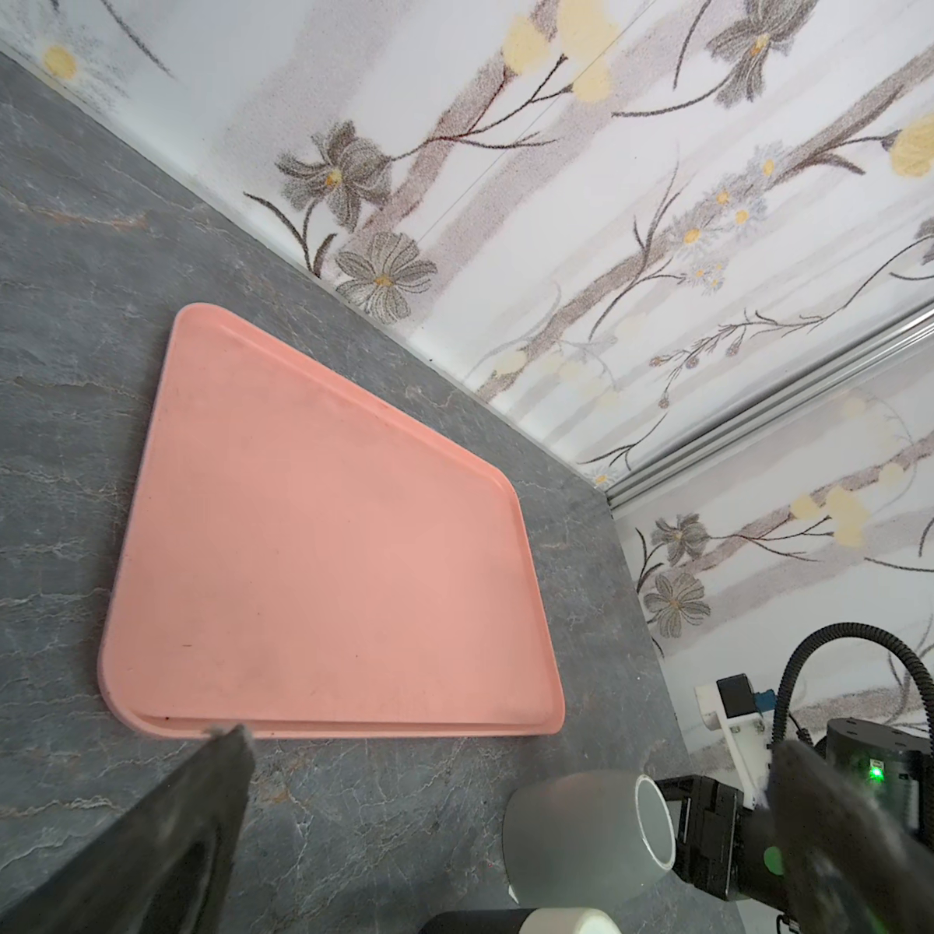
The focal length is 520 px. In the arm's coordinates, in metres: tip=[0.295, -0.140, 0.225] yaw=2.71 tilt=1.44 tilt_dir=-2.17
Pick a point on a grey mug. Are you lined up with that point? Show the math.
Grey mug: at (584, 841)
Going straight down, the gripper lands: below the picture
Gap right in the picture ≈ 0.266 m
Gap up in the picture ≈ 0.077 m
Picture right, in the arm's axes = (cos(yaw), sin(yaw)) = (cos(2.71), sin(2.71)) = (-0.908, 0.418)
Picture up, in the arm's axes = (-sin(yaw), cos(yaw)) = (-0.418, -0.908)
Move = gap right · picture right + gap up · picture up = 0.266 · (-0.908, 0.418) + 0.077 · (-0.418, -0.908) = (-0.274, 0.041) m
Target = tip + move = (0.295, -0.140) + (-0.274, 0.041) = (0.021, -0.099) m
Length of the move = √((-0.274)² + 0.041²) = 0.277 m
Lined up (within 0.02 m)? 0.277 ≥ 0.02, so no
